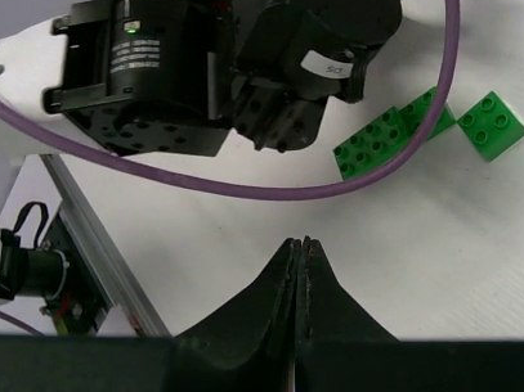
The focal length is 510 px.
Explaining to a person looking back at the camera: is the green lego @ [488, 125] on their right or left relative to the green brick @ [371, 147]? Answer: left
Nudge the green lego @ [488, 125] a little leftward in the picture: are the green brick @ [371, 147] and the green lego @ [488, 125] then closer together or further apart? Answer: closer together
